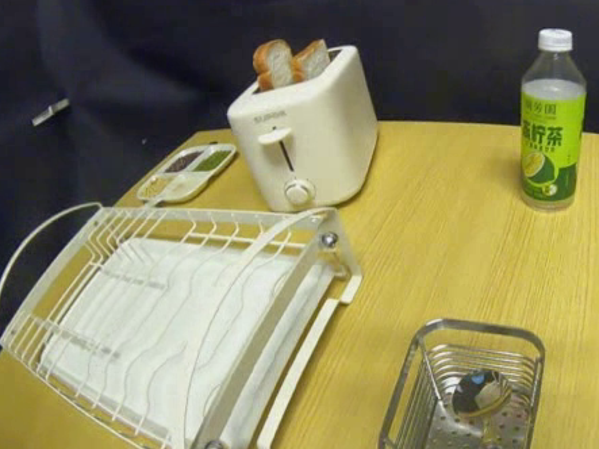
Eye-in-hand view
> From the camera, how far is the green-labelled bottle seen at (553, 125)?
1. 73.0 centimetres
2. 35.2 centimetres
2. 35.2 centimetres
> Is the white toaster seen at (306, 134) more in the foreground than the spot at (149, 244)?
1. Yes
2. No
1. Yes
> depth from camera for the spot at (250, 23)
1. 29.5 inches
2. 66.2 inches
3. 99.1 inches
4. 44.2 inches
1. 29.5 inches
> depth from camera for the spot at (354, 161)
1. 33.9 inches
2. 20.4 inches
2. 20.4 inches
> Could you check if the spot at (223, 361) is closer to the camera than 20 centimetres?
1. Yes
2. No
2. No
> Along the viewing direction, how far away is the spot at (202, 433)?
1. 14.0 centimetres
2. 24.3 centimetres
2. 24.3 centimetres
